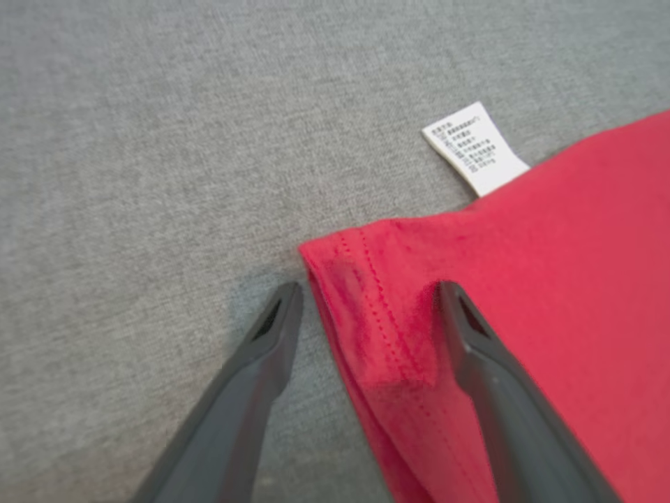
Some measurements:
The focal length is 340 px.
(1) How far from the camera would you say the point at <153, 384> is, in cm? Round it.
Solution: 9 cm
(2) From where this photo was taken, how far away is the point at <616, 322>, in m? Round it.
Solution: 0.10 m
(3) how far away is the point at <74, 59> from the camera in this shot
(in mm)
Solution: 109 mm
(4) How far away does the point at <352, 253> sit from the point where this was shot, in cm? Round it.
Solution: 10 cm
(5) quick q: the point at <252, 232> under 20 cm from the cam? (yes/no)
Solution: yes
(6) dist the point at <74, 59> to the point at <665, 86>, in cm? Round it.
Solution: 23 cm
